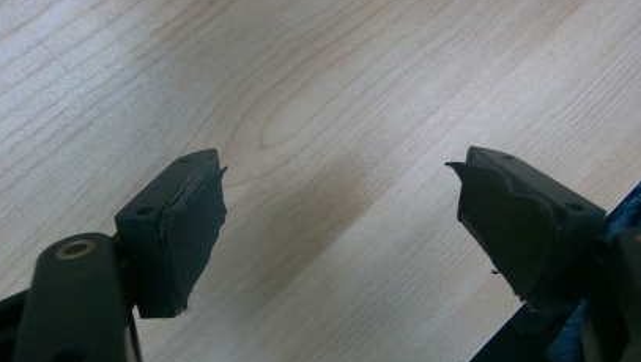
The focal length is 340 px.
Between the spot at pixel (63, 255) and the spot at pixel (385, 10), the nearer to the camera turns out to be the spot at pixel (63, 255).
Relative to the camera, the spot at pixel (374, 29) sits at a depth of 13.8 cm.
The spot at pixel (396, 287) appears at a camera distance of 14.6 cm.
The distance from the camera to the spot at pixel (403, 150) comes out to 14.3 cm.
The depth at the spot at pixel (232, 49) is 12.9 cm.
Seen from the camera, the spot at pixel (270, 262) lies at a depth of 13.6 cm.
